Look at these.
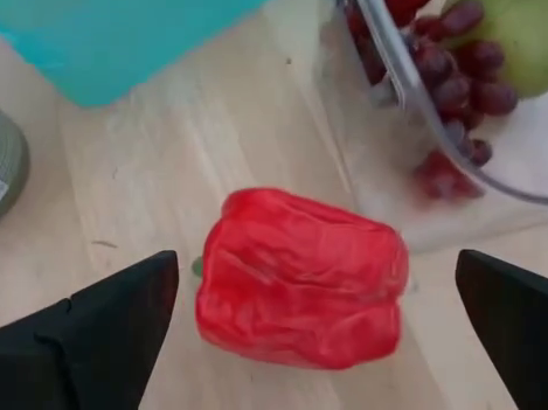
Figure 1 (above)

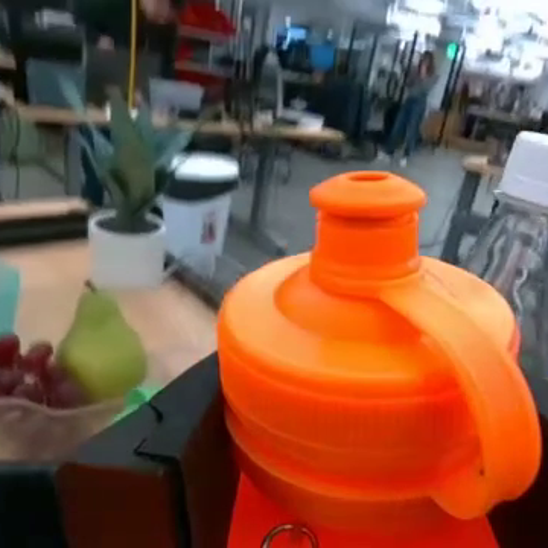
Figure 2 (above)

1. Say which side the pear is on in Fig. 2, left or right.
left
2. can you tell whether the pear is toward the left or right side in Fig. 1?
right
